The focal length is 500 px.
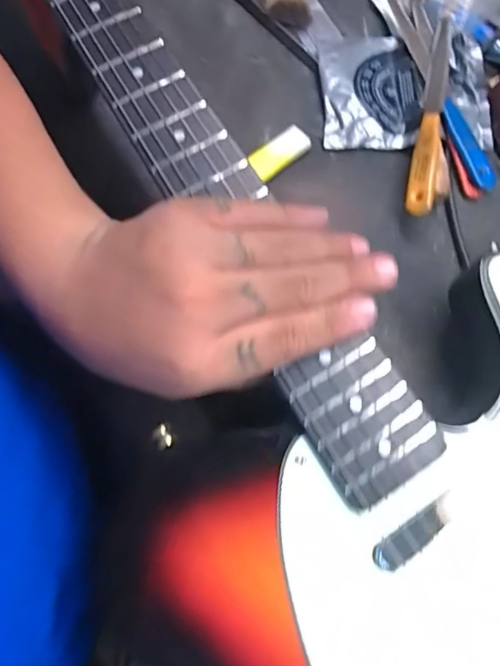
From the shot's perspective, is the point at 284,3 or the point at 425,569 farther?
the point at 284,3

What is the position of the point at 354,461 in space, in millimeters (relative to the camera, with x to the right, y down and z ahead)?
(51, 58, 238)

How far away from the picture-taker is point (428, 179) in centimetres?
33.2

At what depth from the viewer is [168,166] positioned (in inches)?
10.67

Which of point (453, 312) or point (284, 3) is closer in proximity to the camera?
point (453, 312)

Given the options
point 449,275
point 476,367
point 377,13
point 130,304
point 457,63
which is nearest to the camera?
point 130,304

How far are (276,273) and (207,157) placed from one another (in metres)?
0.08

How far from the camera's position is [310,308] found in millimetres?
237

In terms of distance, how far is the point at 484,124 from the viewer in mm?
359

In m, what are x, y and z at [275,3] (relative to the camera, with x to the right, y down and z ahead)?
(0.024, -0.283, 0.394)

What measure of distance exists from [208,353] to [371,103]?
26.8 centimetres

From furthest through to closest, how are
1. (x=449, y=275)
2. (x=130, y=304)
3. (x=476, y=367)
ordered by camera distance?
(x=449, y=275), (x=476, y=367), (x=130, y=304)

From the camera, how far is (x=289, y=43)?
0.40 metres

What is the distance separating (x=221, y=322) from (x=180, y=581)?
0.12 meters

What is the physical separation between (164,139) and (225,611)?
237 mm

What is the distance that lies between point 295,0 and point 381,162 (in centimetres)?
16.2

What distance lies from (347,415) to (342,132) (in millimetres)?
236

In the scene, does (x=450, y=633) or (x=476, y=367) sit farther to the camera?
(x=476, y=367)

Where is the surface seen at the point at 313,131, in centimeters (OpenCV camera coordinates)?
(5.2, -16.2, 37.3)

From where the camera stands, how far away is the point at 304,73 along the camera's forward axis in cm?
39.4

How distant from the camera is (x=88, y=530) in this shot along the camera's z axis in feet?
1.19

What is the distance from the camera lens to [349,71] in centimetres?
38.2

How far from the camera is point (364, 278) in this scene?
24.4 cm
